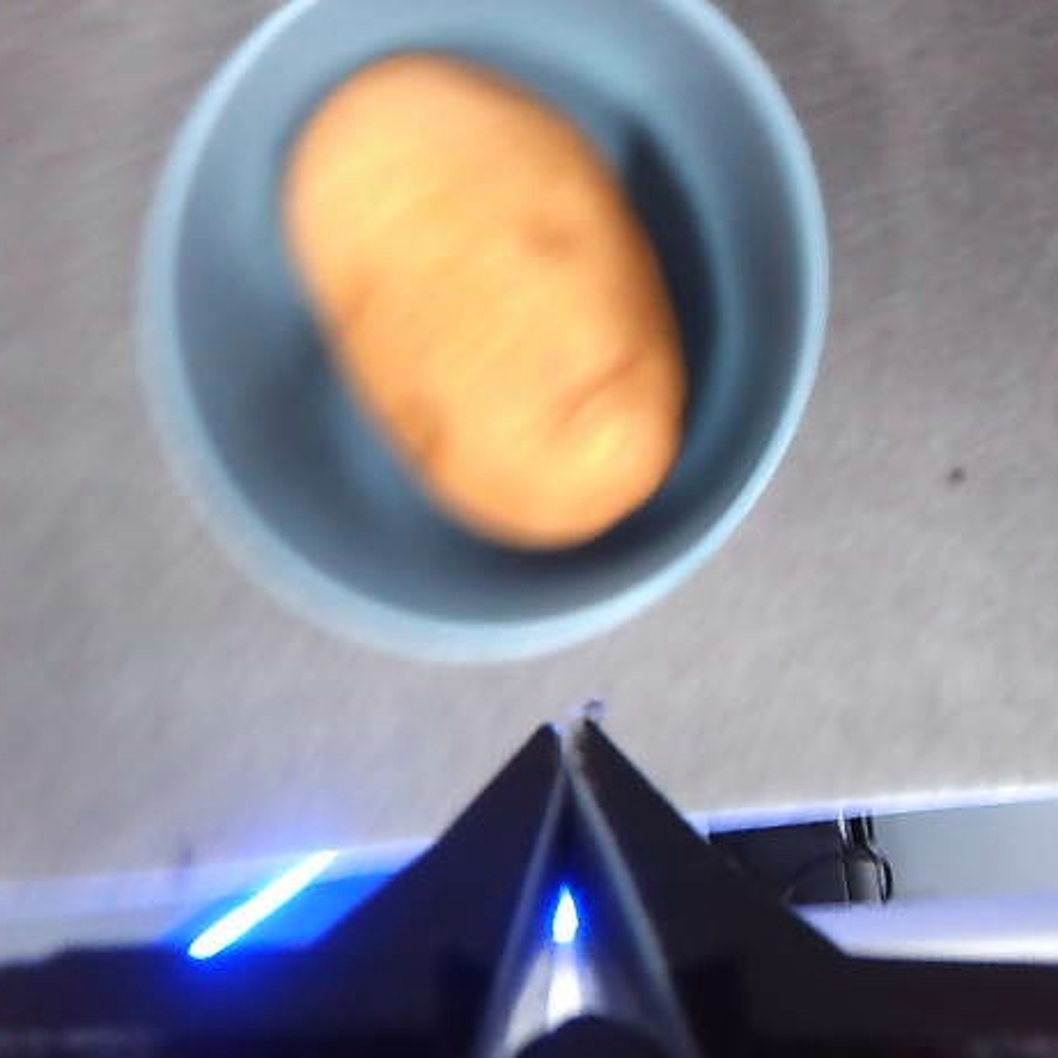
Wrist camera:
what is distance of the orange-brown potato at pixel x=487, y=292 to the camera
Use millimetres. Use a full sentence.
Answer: In this image, the depth of the orange-brown potato at pixel x=487, y=292 is roughly 173mm.
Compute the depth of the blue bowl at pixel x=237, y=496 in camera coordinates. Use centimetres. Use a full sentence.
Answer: The blue bowl at pixel x=237, y=496 lies at roughly 19.4cm from the camera.
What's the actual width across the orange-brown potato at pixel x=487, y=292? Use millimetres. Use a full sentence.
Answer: From the image, the width of the orange-brown potato at pixel x=487, y=292 is estimated at 61mm.
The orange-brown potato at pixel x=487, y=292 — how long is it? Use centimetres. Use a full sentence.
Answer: Physically, the orange-brown potato at pixel x=487, y=292 is about 9.4cm in length.
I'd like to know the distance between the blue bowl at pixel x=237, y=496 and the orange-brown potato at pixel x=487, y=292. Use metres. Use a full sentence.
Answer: The actual distance between the blue bowl at pixel x=237, y=496 and the orange-brown potato at pixel x=487, y=292 is close to 0.062m.
